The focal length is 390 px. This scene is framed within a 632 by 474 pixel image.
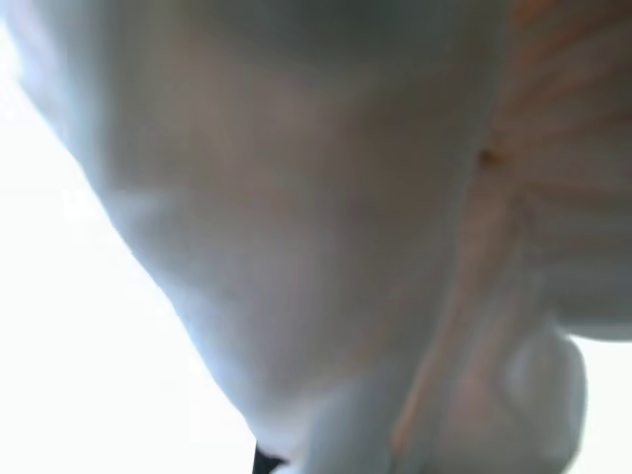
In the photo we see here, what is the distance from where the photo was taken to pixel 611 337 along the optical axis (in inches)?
5.31

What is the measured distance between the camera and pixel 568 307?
0.145 m

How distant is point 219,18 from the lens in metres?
0.100
